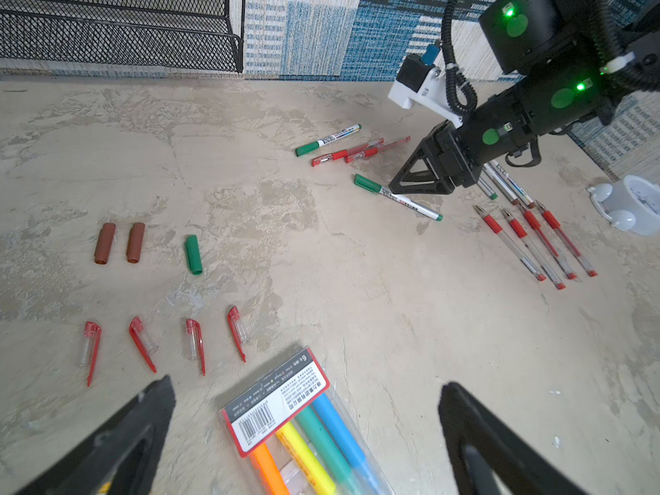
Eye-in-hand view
- From where this photo was taken, how far away is the spot at (127, 263)?
- 28 centimeters
- How far does the spot at (323, 123) lie from the point of view of this shot?
- 47 centimeters
- As seen in the photo, which lies farther from the camera: the spot at (395, 366) or the spot at (128, 331)?
- the spot at (395, 366)
- Is the spot at (216, 324) more remote from the camera than the spot at (428, 16)? Answer yes or no.
- no
- The spot at (558, 70) is how far from the camera?
- 26 centimeters
- Estimate how far the spot at (558, 70) lies from the spot at (216, 324) in the physical scene.
- 39 centimeters
